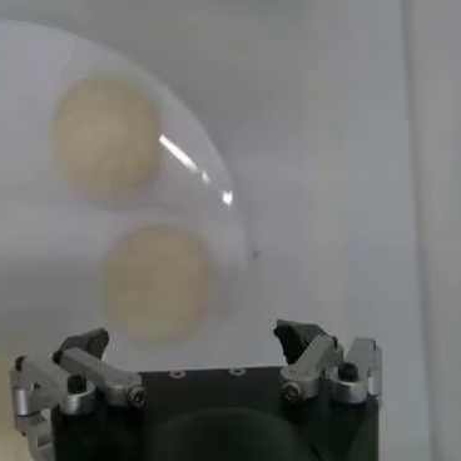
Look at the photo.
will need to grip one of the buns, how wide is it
87 mm.
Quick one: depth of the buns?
322 mm.
